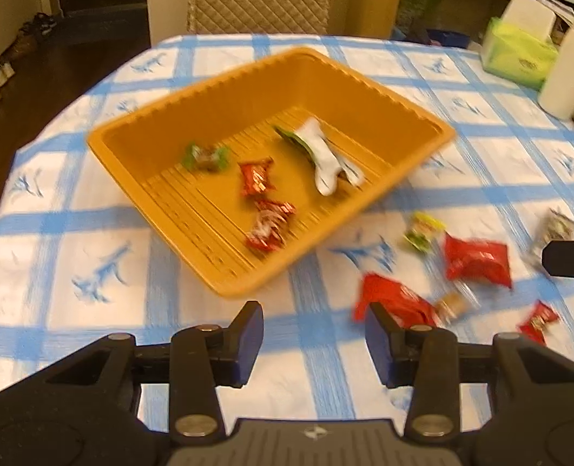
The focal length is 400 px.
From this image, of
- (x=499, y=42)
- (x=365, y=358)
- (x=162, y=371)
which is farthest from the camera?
(x=499, y=42)

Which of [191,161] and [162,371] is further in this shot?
[191,161]

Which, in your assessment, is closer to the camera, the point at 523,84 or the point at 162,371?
the point at 162,371

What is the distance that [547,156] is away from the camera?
0.451 meters

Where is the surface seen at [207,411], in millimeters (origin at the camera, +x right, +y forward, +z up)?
(-15, 67, -32)

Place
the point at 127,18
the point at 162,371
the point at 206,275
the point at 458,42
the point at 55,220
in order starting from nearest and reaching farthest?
the point at 162,371 → the point at 206,275 → the point at 55,220 → the point at 458,42 → the point at 127,18

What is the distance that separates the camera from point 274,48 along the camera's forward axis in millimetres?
564

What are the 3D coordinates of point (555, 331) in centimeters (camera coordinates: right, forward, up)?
(23.2, 28.9, -9.0)

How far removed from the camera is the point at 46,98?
1.741 metres

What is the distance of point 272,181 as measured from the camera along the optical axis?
0.380m

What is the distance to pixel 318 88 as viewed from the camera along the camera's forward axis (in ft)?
1.428

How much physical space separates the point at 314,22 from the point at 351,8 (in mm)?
234

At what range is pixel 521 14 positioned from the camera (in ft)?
1.724

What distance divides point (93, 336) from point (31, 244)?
0.119 meters

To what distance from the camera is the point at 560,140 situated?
484mm

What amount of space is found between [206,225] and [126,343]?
25.3 centimetres

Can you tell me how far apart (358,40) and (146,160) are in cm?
43.4

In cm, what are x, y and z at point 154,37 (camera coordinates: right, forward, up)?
(-50.4, 132.4, 71.7)

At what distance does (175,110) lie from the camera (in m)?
0.356

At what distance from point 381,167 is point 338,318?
0.591 feet

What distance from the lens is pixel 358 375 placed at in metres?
0.266

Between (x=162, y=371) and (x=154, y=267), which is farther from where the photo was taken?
(x=154, y=267)

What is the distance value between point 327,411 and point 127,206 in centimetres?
24.4
